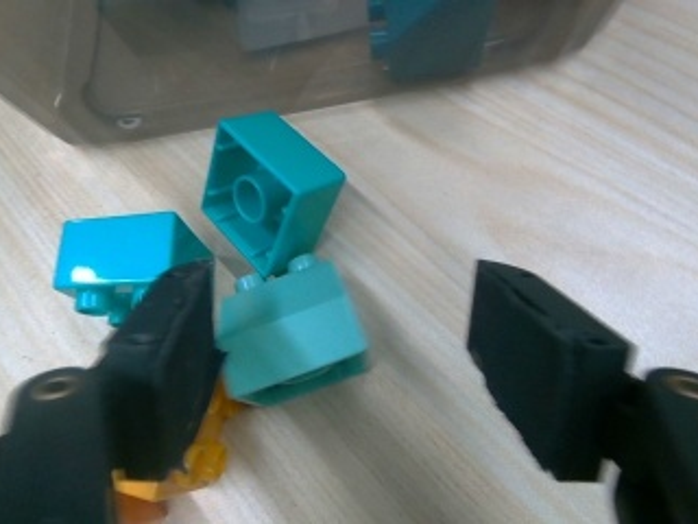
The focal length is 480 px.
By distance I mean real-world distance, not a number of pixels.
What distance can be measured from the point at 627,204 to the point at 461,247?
4.8 centimetres

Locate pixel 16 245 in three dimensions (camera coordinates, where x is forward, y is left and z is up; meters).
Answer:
(0.153, 0.115, 0.006)

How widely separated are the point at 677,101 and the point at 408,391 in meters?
0.121

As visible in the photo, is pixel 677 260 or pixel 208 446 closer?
pixel 208 446

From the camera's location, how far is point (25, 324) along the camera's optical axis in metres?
0.143

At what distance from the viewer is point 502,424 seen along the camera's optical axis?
12.5cm

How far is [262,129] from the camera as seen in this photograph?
124mm

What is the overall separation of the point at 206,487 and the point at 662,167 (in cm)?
15.8

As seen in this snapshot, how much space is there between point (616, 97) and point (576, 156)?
25mm

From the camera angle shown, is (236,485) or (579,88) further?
(579,88)

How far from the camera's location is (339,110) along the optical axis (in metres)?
0.162

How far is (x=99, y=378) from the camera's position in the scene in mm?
61

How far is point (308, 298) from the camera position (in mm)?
111

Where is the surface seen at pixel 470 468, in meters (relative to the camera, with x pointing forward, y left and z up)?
(0.121, -0.030, -0.051)

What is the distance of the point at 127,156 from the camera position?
163 millimetres

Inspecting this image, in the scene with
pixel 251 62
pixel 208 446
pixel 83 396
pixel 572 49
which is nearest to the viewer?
pixel 83 396

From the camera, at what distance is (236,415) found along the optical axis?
129 mm

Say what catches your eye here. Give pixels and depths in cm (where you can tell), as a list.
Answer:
- pale teal brick [295, 332]: 10.4 cm
- clear bin [169, 66]
- tabletop [605, 164]: 14.9 cm
- darker teal bricks [271, 191]: 12.3 cm
